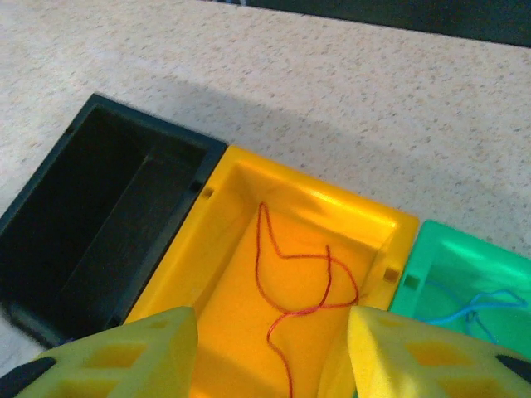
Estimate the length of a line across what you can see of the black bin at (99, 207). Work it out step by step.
True size ≈ 16.4 cm
Edge pixels: (25, 332), (153, 117)
Size in pixels = √((153 - 25)² + (332 - 117)²) = 250 px
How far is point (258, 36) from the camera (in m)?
0.338
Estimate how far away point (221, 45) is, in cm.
34.2
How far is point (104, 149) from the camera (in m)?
0.259
